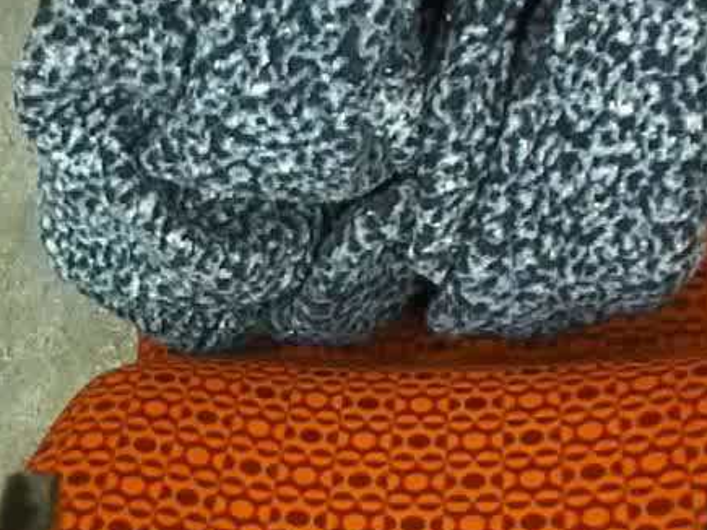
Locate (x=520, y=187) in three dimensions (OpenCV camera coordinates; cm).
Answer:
(8.5, -3.9, 65.6)

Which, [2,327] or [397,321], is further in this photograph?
[2,327]

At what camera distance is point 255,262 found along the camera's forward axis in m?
0.69

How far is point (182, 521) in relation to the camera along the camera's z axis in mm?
618

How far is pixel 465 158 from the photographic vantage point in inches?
25.38

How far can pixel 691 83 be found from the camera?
63.8 cm

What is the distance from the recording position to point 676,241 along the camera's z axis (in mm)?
683

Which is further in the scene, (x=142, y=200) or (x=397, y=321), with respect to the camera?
(x=397, y=321)

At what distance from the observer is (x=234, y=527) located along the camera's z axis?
617 mm

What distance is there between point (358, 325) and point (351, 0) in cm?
24.8

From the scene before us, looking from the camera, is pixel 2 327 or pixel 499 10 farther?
pixel 2 327

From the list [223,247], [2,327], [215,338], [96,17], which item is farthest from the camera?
[2,327]

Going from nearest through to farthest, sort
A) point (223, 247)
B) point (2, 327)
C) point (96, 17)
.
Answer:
point (96, 17)
point (223, 247)
point (2, 327)

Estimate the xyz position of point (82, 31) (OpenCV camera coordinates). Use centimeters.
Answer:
(-13.6, -11.7, 59.5)

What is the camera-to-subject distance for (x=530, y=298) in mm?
705

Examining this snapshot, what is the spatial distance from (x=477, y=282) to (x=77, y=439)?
0.24 meters

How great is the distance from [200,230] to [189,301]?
63 millimetres

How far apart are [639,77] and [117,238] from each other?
0.29m

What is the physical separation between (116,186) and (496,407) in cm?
24.6

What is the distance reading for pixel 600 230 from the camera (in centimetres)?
67.2

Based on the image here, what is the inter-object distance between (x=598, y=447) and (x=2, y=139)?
0.93m

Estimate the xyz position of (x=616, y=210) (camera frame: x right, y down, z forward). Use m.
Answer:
(0.135, -0.027, 0.665)

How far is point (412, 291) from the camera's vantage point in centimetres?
76.9
